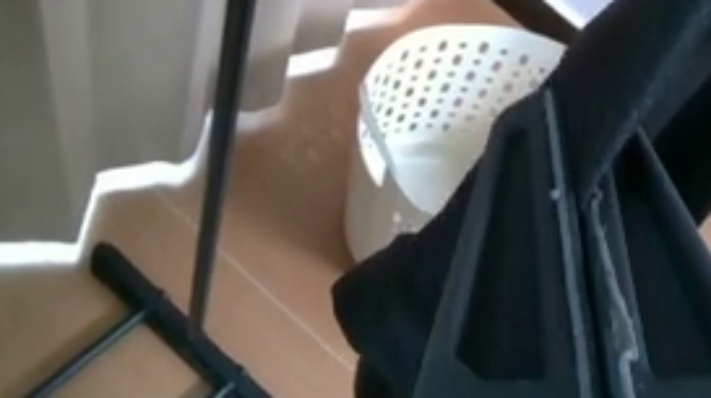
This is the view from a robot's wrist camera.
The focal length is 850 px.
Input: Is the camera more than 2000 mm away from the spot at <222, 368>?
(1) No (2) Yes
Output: (1) No
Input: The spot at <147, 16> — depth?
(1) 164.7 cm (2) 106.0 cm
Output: (2) 106.0 cm
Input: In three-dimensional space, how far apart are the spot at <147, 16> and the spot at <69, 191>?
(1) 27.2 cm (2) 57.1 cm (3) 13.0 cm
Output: (1) 27.2 cm
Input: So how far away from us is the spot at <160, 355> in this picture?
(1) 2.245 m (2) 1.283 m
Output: (2) 1.283 m
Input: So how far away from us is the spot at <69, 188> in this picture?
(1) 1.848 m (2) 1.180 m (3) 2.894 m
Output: (2) 1.180 m
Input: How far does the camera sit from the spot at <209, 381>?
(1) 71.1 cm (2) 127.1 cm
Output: (2) 127.1 cm
